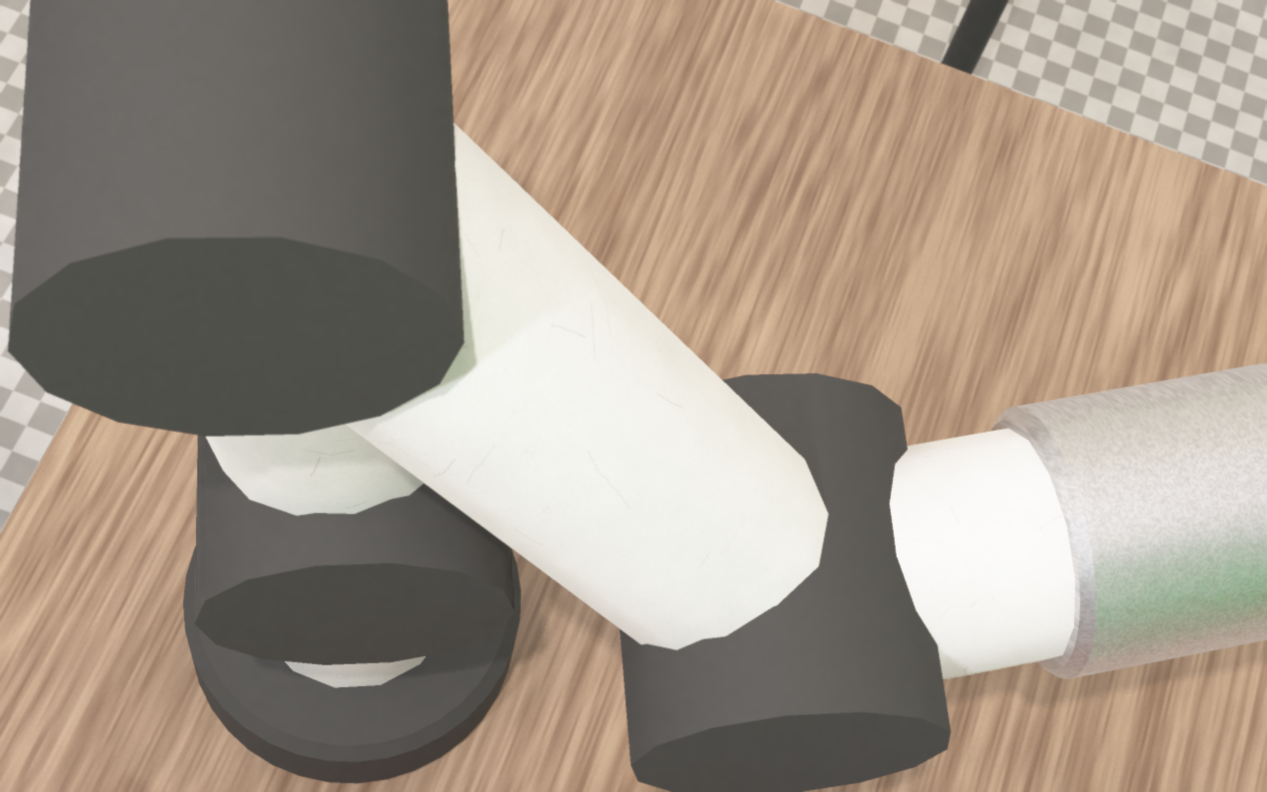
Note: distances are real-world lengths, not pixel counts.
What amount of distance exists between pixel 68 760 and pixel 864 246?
337 mm

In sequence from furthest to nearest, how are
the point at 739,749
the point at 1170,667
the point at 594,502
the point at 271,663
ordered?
1. the point at 1170,667
2. the point at 271,663
3. the point at 739,749
4. the point at 594,502

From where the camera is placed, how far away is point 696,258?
0.70 metres

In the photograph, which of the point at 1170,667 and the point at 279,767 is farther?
the point at 1170,667

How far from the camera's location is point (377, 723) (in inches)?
22.80

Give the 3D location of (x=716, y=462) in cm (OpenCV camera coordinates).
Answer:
(1.8, 1.5, 42.3)

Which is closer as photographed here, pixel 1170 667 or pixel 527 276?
pixel 527 276

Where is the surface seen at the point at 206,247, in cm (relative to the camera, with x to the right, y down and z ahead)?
(-7.0, -2.4, 30.9)

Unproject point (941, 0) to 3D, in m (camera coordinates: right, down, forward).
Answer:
(0.297, -0.382, 1.833)

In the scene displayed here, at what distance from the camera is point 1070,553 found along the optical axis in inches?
18.58

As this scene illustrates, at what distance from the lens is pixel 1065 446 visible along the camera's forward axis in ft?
1.56

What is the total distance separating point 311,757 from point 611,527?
20.5 centimetres

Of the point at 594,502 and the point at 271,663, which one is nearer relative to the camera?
the point at 594,502

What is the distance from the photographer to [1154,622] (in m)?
0.48

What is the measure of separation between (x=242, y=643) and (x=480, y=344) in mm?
162

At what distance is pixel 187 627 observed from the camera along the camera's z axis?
23.12 inches

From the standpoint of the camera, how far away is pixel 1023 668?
65.2 cm

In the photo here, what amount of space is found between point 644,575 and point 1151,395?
6.03 inches

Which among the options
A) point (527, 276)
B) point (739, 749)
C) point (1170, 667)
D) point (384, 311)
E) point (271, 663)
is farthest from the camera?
point (1170, 667)

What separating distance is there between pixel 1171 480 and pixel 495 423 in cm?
18.5

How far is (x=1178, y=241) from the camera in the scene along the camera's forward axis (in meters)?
0.74

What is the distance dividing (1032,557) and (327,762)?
23.2cm

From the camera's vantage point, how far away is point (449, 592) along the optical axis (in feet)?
1.55
